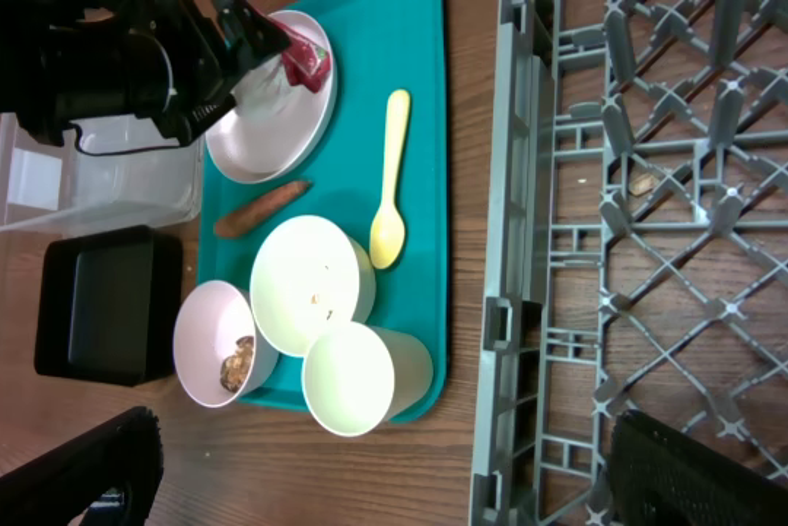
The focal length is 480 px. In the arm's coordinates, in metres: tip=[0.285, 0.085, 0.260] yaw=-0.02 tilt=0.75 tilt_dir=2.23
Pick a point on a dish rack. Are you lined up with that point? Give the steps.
Dish rack: at (549, 355)
Going straight down, the gripper lands at: (579, 359)
Offset right in the image ≈ -0.019 m
Offset up in the image ≈ 0.002 m
Image right, in the arm's axes = (cos(yaw), sin(yaw)) = (cos(-0.02), sin(-0.02)) = (1.000, -0.020)
Image up, in the arm's axes = (-sin(yaw), cos(yaw)) = (0.020, 1.000)
Move = offset right × image right + offset up × image up = -0.019 × (1.000, -0.020) + 0.002 × (0.020, 1.000) = (-0.019, 0.002) m
New position = tip + move = (0.285, 0.085) + (-0.019, 0.002) = (0.266, 0.087) m
Length of the move = √((-0.019)² + 0.002²) = 0.019 m
Lined up (within 0.02 m)? 0.019 < 0.02, so yes
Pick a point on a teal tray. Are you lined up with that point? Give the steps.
Teal tray: at (385, 34)
Going straight down, the gripper lands at: (579, 359)
Offset right in the image ≈ -0.160 m
Offset up in the image ≈ 0.291 m
Image right, in the arm's axes = (cos(yaw), sin(yaw)) = (cos(-0.02), sin(-0.02)) = (1.000, -0.020)
Image up, in the arm's axes = (-sin(yaw), cos(yaw)) = (0.020, 1.000)
Move = offset right × image right + offset up × image up = -0.160 × (1.000, -0.020) + 0.291 × (0.020, 1.000) = (-0.154, 0.294) m
New position = tip + move = (0.285, 0.085) + (-0.154, 0.294) = (0.131, 0.379) m
Length of the move = √((-0.154)² + 0.294²) = 0.332 m
Lined up (within 0.02 m)? 0.332 ≥ 0.02, so no
